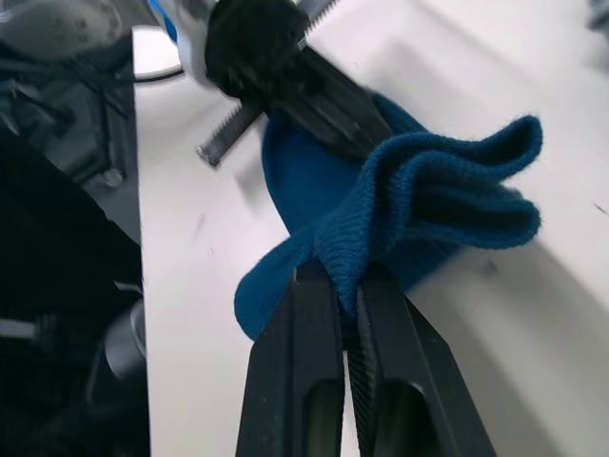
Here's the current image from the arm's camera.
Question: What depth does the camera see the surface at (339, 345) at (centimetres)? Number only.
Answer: 6.3

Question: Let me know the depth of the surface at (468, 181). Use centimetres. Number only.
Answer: 8.1

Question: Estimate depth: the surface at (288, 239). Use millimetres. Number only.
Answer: 131

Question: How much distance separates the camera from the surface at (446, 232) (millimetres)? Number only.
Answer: 85

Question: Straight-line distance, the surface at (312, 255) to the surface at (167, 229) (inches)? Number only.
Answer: 6.4

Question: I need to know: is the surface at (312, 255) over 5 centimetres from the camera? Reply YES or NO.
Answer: YES.

